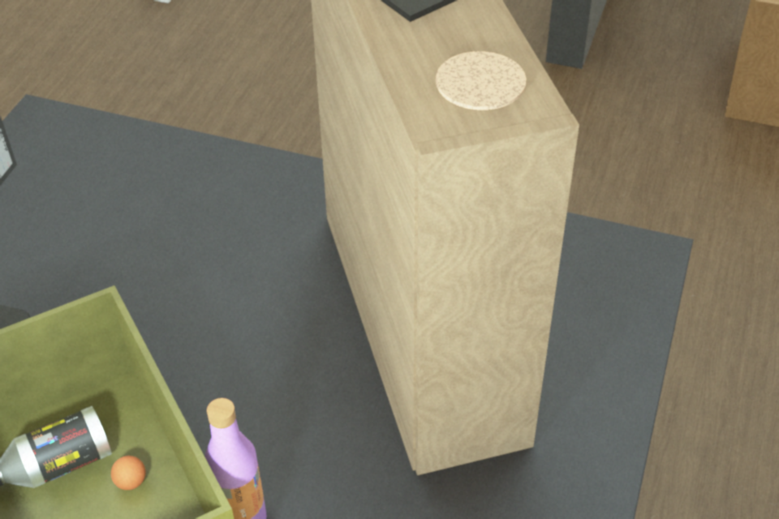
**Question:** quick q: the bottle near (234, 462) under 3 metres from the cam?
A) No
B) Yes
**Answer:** B

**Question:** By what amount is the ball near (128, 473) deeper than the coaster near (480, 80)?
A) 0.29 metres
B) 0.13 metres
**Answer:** A

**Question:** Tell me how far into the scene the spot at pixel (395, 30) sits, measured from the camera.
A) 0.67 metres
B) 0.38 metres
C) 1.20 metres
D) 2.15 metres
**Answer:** C

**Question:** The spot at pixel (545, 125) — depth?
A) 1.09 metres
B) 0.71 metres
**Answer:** A

